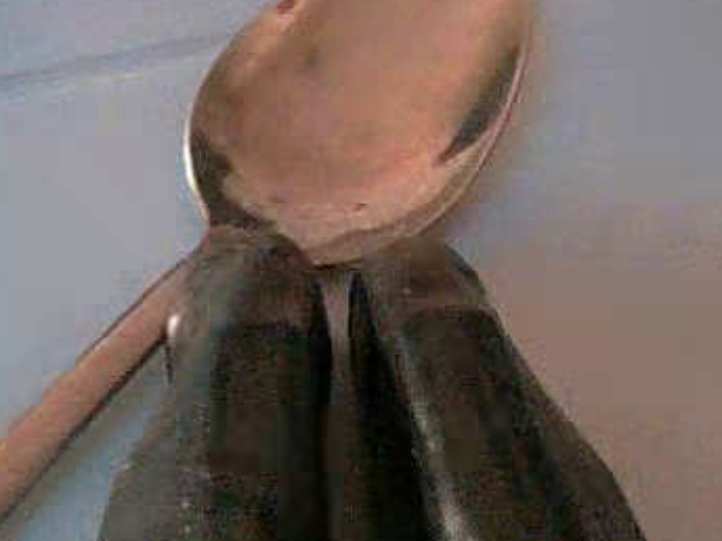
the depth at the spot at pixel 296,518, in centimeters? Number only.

6.1

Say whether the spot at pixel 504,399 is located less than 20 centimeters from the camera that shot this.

yes

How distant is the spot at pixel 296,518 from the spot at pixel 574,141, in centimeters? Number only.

9.9

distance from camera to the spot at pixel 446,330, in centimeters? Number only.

7.3

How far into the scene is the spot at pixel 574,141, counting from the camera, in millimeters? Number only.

142

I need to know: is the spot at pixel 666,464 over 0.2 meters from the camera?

no

